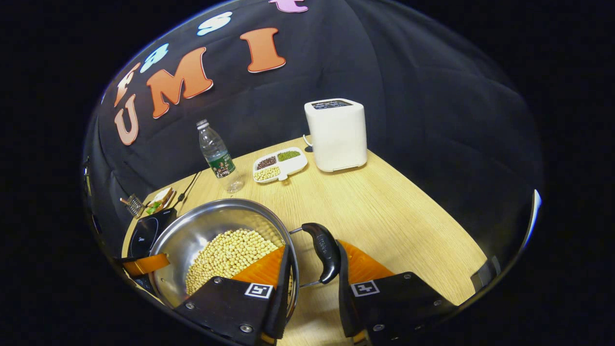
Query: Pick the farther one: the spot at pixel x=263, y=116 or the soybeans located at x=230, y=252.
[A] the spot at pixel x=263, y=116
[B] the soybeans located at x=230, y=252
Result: A
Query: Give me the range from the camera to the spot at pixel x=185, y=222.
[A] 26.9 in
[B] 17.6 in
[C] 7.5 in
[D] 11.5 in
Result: C
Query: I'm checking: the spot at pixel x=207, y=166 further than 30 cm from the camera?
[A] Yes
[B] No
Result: A
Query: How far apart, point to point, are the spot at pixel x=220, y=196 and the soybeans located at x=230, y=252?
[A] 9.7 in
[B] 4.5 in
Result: A
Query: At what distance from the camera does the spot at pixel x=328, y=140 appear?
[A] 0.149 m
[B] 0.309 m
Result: B
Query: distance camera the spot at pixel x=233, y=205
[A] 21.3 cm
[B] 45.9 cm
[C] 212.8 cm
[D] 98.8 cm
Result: A
